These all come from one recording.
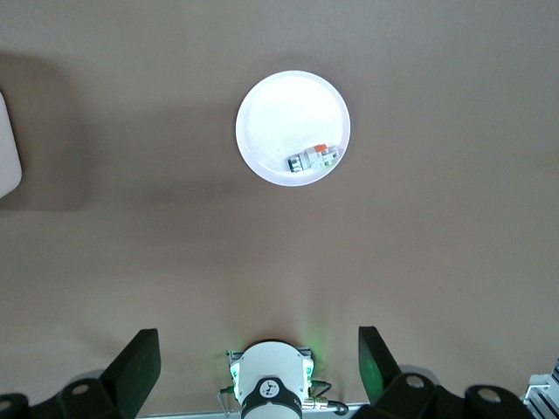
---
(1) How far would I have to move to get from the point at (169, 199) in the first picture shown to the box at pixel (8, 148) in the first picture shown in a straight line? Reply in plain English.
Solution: The Euclidean distance from the point at (169, 199) in the first picture shown to the box at pixel (8, 148) in the first picture shown measures 25.3 centimetres.
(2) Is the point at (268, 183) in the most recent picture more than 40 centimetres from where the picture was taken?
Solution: Yes
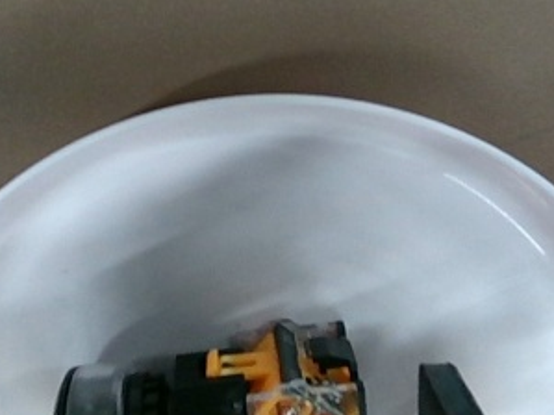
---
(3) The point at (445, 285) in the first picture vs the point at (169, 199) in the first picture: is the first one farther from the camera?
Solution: Yes
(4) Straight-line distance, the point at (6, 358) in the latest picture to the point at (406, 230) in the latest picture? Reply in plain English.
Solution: The 3D distance between the point at (6, 358) in the latest picture and the point at (406, 230) in the latest picture comes to 10.1 centimetres.
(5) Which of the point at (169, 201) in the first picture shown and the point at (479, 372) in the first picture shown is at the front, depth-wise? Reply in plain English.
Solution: Checking the point at (169, 201) in the first picture shown against the point at (479, 372) in the first picture shown, the one with less depth is the point at (169, 201) in the first picture shown.
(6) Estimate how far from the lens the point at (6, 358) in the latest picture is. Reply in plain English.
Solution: The z-distance from the camera to the point at (6, 358) in the latest picture is 17.7 centimetres.
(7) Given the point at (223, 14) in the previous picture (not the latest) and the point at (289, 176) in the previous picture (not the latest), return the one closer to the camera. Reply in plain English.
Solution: Looking at the point at (223, 14) in the previous picture (not the latest) and the point at (289, 176) in the previous picture (not the latest), the camera sits closer to the point at (223, 14) in the previous picture (not the latest).
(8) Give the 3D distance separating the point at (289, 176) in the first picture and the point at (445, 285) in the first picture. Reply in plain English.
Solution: The Euclidean distance from the point at (289, 176) in the first picture to the point at (445, 285) in the first picture measures 40.6 centimetres.
